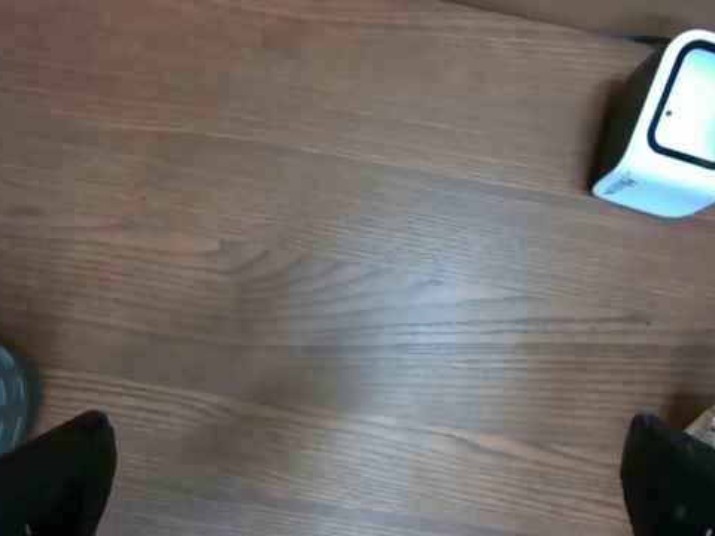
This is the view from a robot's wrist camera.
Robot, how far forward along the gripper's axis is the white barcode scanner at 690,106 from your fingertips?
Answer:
310mm
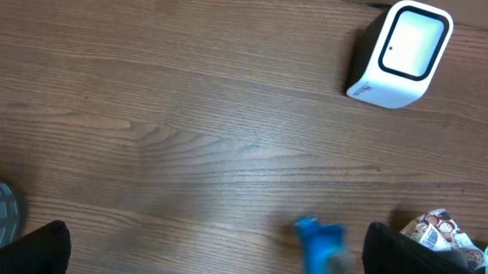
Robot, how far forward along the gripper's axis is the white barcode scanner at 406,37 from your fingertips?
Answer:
312mm
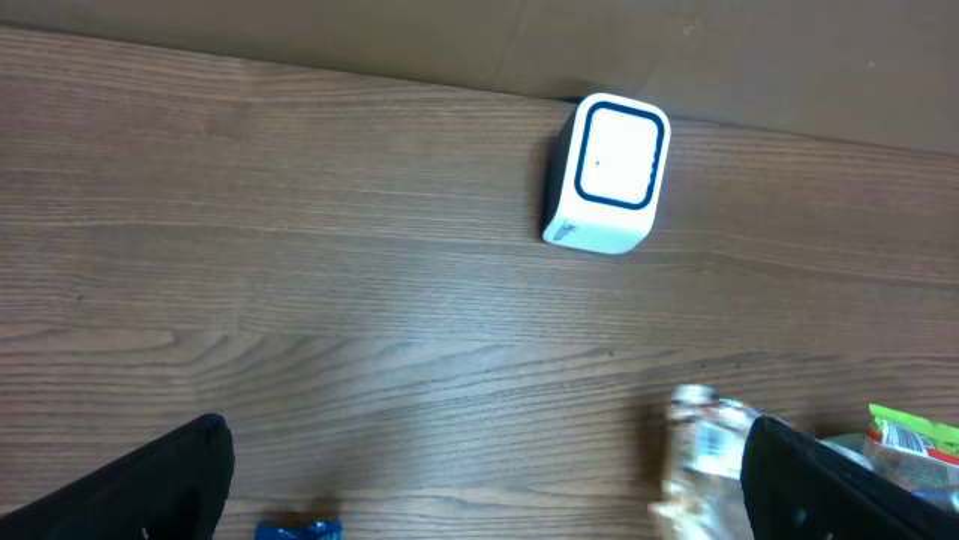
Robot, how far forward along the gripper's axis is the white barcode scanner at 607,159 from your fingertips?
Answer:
346mm
